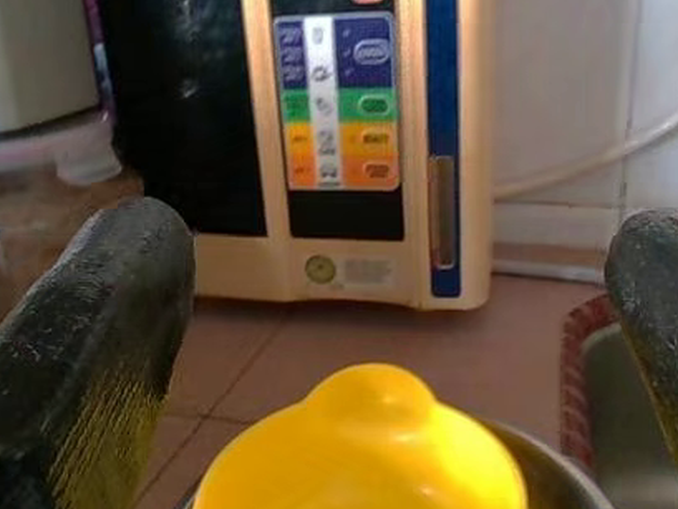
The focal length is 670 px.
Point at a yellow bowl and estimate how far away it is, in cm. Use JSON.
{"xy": [368, 494], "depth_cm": 25.3}
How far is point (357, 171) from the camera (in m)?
0.390
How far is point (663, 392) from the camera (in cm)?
8.7
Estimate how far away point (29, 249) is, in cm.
34.1
